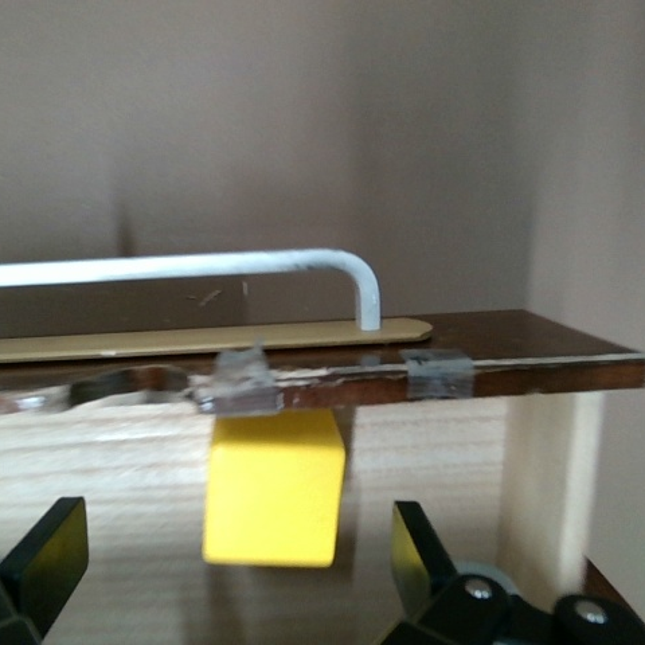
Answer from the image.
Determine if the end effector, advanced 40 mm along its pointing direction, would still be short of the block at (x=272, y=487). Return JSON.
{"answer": false}
